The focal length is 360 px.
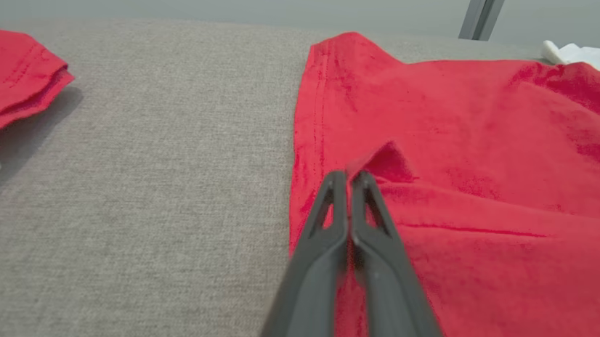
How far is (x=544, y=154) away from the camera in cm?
19.2

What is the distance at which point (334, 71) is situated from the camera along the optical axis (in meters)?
0.24

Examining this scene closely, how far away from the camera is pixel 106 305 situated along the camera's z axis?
14.3 cm

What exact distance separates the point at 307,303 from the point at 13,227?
0.16m

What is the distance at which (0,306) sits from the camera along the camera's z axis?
144 millimetres

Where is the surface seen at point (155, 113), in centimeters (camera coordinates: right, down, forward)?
(-8.3, -3.2, 21.9)

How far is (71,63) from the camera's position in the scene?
10.36 inches

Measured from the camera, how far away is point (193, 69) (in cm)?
25.8

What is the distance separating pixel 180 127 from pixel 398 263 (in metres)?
0.17

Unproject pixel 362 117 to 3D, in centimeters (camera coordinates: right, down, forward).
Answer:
(3.6, -3.0, 20.8)

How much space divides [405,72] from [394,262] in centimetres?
19.9

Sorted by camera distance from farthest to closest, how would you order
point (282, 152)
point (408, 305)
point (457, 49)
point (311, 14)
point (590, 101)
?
point (311, 14)
point (457, 49)
point (590, 101)
point (282, 152)
point (408, 305)

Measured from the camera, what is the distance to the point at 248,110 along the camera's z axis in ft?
0.73

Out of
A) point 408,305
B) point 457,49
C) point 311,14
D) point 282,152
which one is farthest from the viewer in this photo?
point 311,14

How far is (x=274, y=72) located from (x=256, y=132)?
0.07 m

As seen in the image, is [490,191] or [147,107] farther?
[147,107]

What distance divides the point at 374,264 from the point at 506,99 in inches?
8.21

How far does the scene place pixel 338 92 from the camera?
0.22 meters

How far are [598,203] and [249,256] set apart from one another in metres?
0.18

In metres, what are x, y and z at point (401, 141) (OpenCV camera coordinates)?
(0.056, -0.014, 0.193)

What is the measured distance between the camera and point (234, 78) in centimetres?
25.0

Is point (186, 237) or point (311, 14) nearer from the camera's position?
point (186, 237)

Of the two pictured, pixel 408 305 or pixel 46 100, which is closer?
pixel 408 305
